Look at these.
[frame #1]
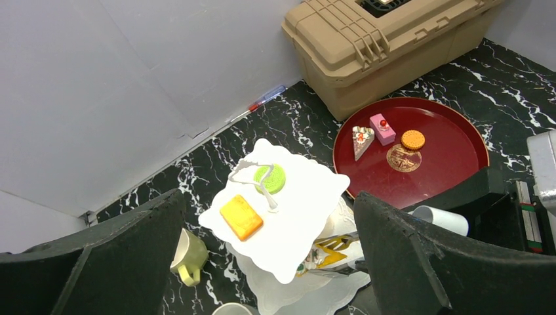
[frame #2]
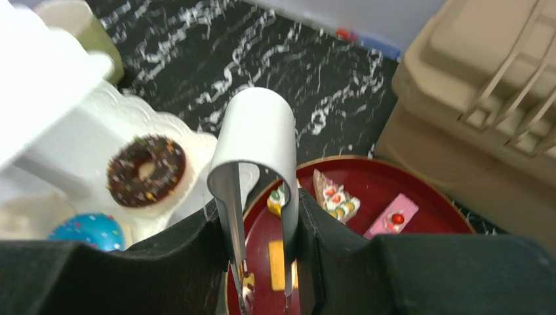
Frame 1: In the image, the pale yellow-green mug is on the left.
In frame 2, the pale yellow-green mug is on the left.
